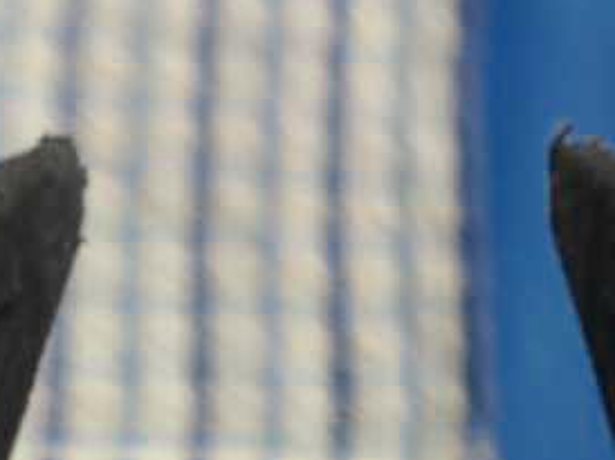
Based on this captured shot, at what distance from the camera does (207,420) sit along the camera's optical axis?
264 millimetres

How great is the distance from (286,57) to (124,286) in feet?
0.181

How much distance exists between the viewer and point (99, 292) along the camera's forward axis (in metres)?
0.263

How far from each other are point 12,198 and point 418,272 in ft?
0.505

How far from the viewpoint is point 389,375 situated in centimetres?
27.2

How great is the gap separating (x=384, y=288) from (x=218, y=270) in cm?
3.2

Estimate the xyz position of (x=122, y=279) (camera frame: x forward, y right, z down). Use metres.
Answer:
(0.265, -0.034, 0.009)

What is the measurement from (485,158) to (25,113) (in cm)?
9.0

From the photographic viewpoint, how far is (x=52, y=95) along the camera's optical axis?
0.268 m

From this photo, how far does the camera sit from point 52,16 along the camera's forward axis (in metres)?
0.271

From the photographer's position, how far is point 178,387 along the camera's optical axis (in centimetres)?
26.4

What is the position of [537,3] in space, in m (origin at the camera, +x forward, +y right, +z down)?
(0.293, 0.048, -0.047)

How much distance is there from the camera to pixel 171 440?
26.2cm

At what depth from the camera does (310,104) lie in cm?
27.9

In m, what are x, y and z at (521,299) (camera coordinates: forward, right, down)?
(0.279, 0.042, 0.013)

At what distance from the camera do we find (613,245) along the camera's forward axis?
136mm
